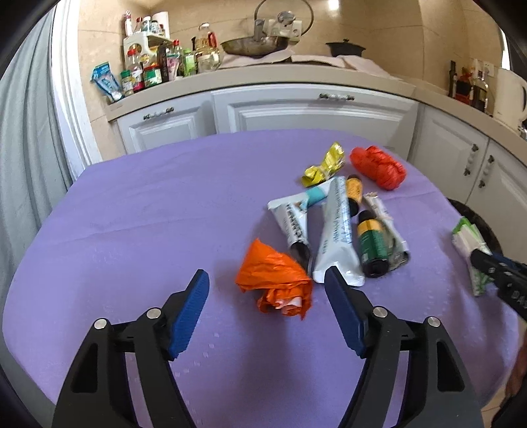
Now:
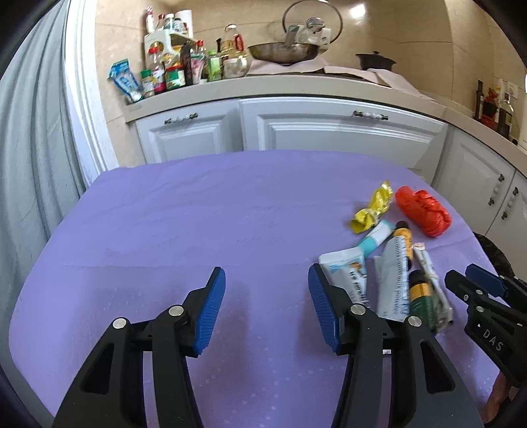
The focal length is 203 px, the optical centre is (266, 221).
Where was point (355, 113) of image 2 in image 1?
[320, 95]
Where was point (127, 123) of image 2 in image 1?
[109, 122]
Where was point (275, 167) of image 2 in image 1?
[239, 145]
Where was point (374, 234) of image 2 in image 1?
[322, 186]
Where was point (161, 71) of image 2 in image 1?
[140, 71]
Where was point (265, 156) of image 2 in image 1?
[234, 138]
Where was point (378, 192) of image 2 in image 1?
[328, 153]
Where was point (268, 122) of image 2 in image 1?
[238, 111]
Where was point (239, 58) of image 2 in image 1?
[211, 54]
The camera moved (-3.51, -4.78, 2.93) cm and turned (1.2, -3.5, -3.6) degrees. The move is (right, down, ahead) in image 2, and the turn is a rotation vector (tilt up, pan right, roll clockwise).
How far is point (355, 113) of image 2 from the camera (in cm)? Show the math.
Same point in image 1: (320, 95)
Lens distortion: too large to triangulate
Estimated depth: about 48.2 cm
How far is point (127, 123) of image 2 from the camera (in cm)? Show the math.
Same point in image 1: (109, 122)
Lens distortion: too large to triangulate
Estimated depth: about 53.1 cm
